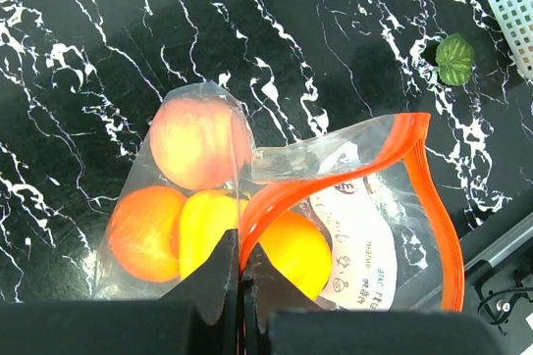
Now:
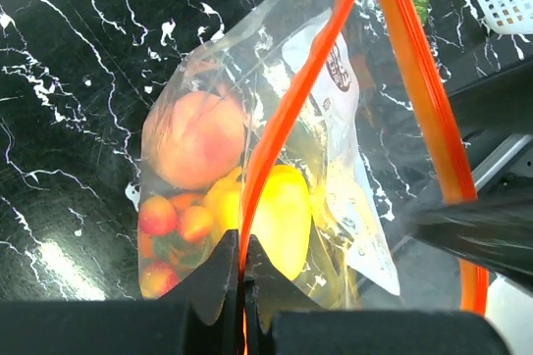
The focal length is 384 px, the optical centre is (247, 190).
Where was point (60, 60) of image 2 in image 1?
[129, 103]
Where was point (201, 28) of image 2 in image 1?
[253, 80]
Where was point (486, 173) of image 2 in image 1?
[530, 228]
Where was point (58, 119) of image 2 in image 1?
[122, 153]
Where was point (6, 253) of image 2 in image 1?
[67, 266]
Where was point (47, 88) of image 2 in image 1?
[116, 126]
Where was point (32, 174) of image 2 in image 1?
[96, 199]
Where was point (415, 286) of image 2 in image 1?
hidden
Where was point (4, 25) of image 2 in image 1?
[87, 73]
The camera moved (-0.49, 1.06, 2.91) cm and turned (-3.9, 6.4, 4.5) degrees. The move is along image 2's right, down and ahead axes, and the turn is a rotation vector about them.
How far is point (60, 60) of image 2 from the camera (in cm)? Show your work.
Match in image 1: (129, 103)
Lens distortion: small
Without the rotation = (129, 103) rotated by (3.9, -6.4, -4.5) degrees = (70, 83)
Parallax in y = 83 - 60 = 23 px
Pixels from centre = 83 - 190 = -107 px
Depth = (focal length × move down - pixels from centre × move ahead) / parallax = (384 × 1.06 - (-107) × 2.91) / 23 = (407.04 - (-311.37)) / 23 = 718.41 / 23 = 31.2 cm
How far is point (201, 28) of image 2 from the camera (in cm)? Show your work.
Match in image 1: (253, 80)
Lens distortion: small
Without the rotation = (253, 80) rotated by (3.9, -6.4, -4.5) degrees = (200, 52)
Parallax in y = 52 - 28 = 24 px
Pixels from centre = 52 - 190 = -138 px
Depth = (focal length × move down - pixels from centre × move ahead) / parallax = (384 × 1.06 - (-138) × 2.91) / 24 = (407.04 - (-401.58)) / 24 = 808.62 / 24 = 33.7 cm
